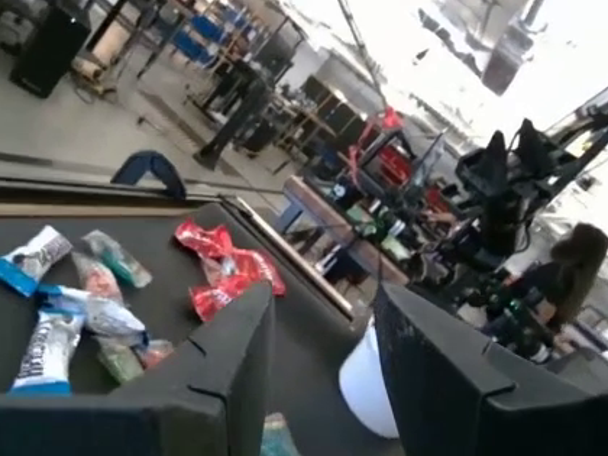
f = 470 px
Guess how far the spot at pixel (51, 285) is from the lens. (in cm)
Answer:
about 36.2 centimeters
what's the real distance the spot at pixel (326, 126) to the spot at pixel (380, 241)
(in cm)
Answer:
about 306.1 centimeters
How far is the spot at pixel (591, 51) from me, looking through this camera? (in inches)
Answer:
about 145.9 inches
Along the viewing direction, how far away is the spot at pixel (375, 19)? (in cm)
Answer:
about 468.4 centimeters
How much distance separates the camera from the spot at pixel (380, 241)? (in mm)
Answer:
about 2047 millimeters
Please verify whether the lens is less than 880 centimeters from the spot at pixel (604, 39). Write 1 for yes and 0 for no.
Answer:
1
